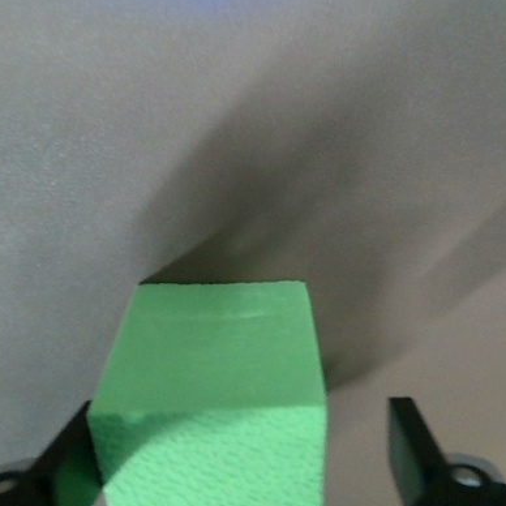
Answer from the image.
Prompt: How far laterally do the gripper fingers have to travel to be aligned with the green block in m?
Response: Close to 0.008 m left.

